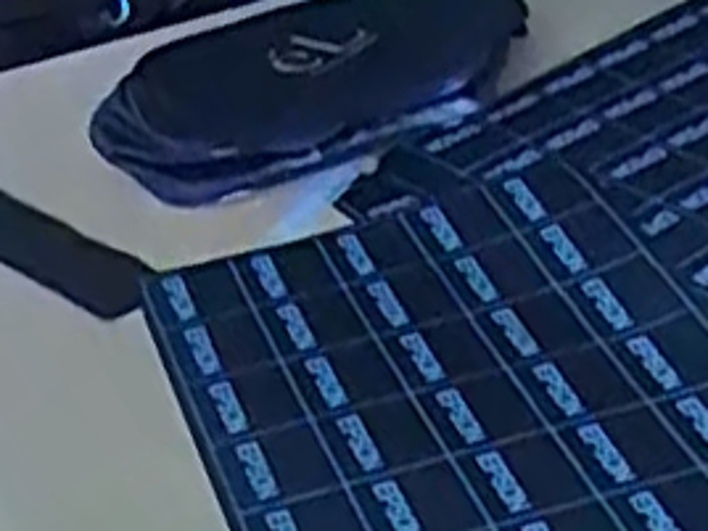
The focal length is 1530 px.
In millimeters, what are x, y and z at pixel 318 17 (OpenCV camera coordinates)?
(-19, -131, 817)

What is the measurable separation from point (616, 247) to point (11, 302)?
27.3 centimetres

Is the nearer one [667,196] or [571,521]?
[571,521]

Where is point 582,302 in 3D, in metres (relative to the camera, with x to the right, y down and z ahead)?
(0.093, 0.015, 0.628)

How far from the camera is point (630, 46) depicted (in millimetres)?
806

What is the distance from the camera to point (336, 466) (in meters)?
0.555

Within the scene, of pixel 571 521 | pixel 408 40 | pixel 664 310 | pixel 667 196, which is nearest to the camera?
pixel 571 521

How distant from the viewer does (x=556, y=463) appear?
551 millimetres

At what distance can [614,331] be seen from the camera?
2.003ft

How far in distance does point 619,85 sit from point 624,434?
0.860ft

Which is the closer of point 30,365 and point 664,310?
point 664,310

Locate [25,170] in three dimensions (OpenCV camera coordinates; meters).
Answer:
(-0.184, -0.053, 0.854)

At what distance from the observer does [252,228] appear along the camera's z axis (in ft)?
2.291

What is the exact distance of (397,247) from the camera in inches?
26.60

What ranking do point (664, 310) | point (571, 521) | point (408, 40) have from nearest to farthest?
point (571, 521)
point (664, 310)
point (408, 40)

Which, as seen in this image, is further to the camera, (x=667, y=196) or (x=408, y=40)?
(x=408, y=40)

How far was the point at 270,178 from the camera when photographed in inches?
27.97

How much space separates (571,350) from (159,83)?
0.889ft

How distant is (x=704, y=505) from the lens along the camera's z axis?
529mm

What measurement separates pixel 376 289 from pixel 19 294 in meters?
0.168

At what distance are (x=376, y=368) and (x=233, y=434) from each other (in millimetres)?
66

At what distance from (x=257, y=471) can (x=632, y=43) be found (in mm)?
365

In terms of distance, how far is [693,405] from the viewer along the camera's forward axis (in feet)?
1.881
